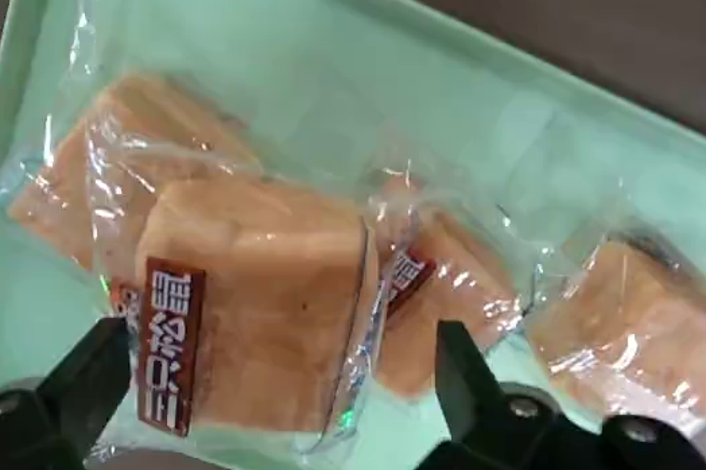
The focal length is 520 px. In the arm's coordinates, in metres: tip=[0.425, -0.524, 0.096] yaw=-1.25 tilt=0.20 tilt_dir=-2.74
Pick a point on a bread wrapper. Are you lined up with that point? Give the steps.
Bread wrapper: at (642, 338)
Going straight down, the gripper lands at: (285, 327)
Error right in the picture ≈ 0.146 m
Error up in the picture ≈ -0.044 m
Picture right, in the arm's axes = (cos(yaw), sin(yaw)) = (cos(-1.25), sin(-1.25)) = (0.315, -0.949)
Picture up, in the arm's axes = (-sin(yaw), cos(yaw)) = (0.949, 0.315)
Move = error right × picture right + error up × picture up = 0.146 × (0.315, -0.949) + (-0.044) × (0.949, 0.315) = (0.004, -0.152) m
New position = tip + move = (0.425, -0.524) + (0.004, -0.152) = (0.429, -0.676) m
Length of the move = √(0.004² + (-0.152)²) = 0.152 m
Lined up (within 0.02 m)? 0.152 ≥ 0.02, so no
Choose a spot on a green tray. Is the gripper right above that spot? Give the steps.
Green tray: at (249, 2)
Going straight down, the gripper lands at: (285, 327)
Error right in the picture ≈ -0.018 m
Error up in the picture ≈ 0.090 m
Picture right, in the arm's axes = (cos(yaw), sin(yaw)) = (cos(-1.25), sin(-1.25)) = (0.315, -0.949)
Picture up, in the arm's axes = (-sin(yaw), cos(yaw)) = (0.949, 0.315)
Move = error right × picture right + error up × picture up = -0.018 × (0.315, -0.949) + 0.090 × (0.949, 0.315) = (0.080, 0.045) m
New position = tip + move = (0.425, -0.524) + (0.080, 0.045) = (0.505, -0.479) m
Length of the move = √(0.080² + 0.045²) = 0.092 m
Lined up (within 0.02 m)? 0.092 ≥ 0.02, so no
